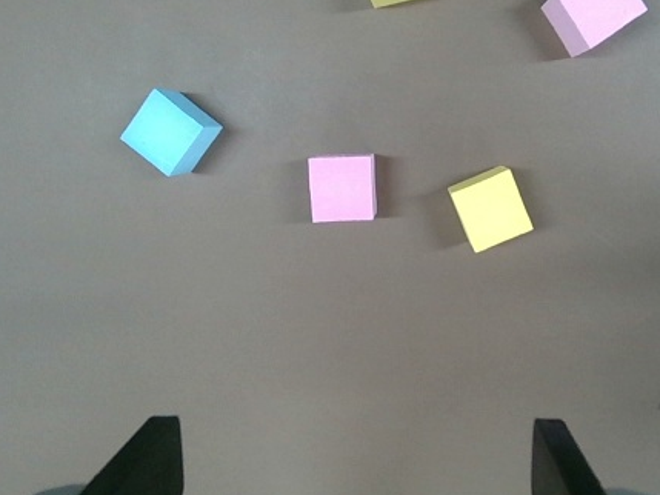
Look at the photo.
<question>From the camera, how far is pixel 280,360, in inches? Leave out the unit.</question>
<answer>26.8</answer>
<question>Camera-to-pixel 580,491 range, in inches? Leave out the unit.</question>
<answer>4.5</answer>
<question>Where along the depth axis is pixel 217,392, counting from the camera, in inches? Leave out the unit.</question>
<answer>27.6</answer>
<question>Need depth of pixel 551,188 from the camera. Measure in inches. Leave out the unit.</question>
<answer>23.6</answer>
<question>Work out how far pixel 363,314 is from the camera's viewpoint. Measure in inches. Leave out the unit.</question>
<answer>25.9</answer>
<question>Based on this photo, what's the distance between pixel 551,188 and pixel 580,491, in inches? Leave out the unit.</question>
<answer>20.9</answer>
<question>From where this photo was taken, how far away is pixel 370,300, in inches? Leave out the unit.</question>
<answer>25.7</answer>
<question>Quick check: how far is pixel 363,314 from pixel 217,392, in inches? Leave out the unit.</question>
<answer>7.6</answer>
